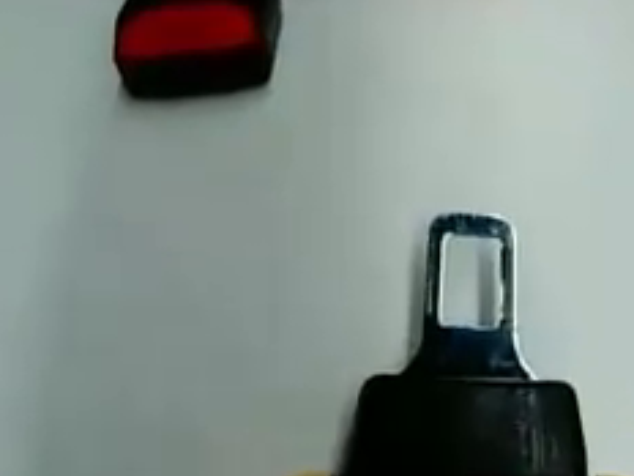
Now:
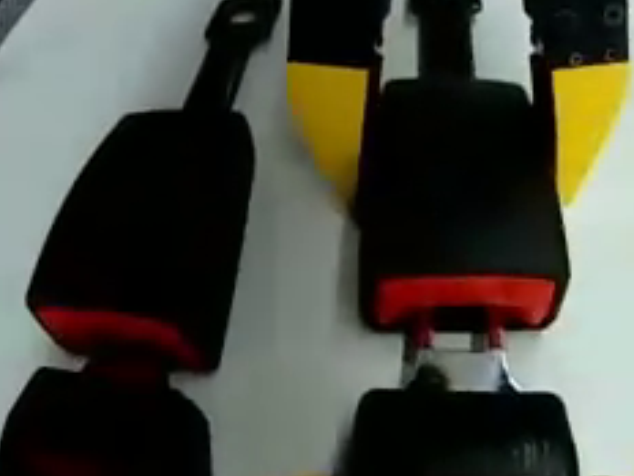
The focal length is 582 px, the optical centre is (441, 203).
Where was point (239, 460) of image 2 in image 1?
[301, 30]
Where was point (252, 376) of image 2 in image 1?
out of view
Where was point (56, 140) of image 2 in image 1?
out of view
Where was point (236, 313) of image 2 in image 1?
out of view
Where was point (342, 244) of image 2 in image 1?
out of view
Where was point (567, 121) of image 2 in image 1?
out of view
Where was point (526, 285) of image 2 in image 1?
out of view
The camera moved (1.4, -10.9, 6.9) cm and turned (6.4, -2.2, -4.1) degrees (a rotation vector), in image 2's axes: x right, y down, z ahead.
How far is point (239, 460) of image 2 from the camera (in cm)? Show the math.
Same point in image 1: (301, 30)
Lens distortion: too large to triangulate
Depth by eye ≈ 13.3 cm
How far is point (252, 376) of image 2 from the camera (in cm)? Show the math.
Same point in image 1: out of view, so can't triangulate
Depth by eye ≈ 14.7 cm
